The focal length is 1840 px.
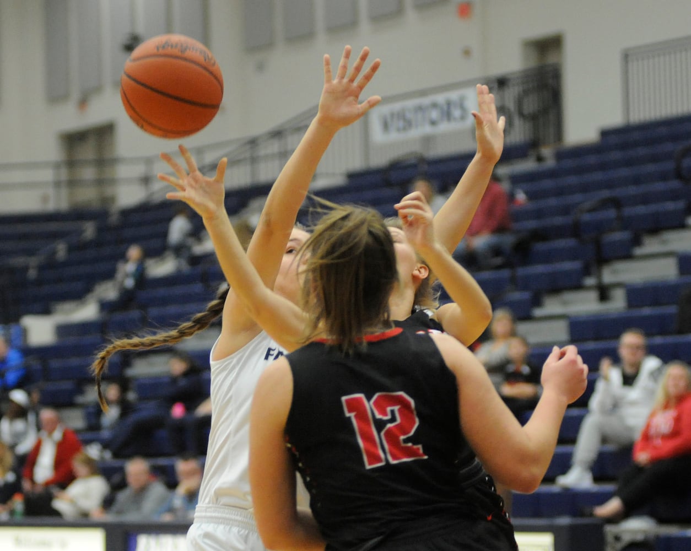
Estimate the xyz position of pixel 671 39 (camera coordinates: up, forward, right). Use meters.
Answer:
(3.08, 24.00, 4.26)

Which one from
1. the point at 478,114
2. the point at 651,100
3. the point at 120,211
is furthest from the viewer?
the point at 120,211

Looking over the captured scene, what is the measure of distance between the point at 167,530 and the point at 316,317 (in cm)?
710

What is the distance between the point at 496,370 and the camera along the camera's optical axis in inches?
578

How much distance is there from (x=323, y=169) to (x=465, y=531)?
93.3 feet

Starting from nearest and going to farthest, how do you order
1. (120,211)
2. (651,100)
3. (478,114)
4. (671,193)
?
(478,114) → (671,193) → (651,100) → (120,211)

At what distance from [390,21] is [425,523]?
1093 inches

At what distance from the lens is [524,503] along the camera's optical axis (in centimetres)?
1335

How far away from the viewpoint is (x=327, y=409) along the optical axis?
351 centimetres

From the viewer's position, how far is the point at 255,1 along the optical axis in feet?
112

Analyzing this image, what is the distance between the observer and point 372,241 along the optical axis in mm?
3613

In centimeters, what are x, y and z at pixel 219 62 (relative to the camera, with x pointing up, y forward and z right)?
(396, 3415, -234)

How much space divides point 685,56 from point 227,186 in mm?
11634

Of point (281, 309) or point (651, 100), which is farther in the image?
point (651, 100)

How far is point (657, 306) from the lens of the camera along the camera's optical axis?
52.7 ft

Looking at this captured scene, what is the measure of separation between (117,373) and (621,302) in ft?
28.3

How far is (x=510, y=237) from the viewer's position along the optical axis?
19.3 metres

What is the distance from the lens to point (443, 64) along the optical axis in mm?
29352

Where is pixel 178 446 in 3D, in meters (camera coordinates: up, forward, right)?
(-1.69, 18.17, -1.65)

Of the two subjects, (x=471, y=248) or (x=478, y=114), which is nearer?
(x=478, y=114)

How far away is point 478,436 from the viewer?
356 cm

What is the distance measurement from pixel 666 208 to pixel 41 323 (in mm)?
12647
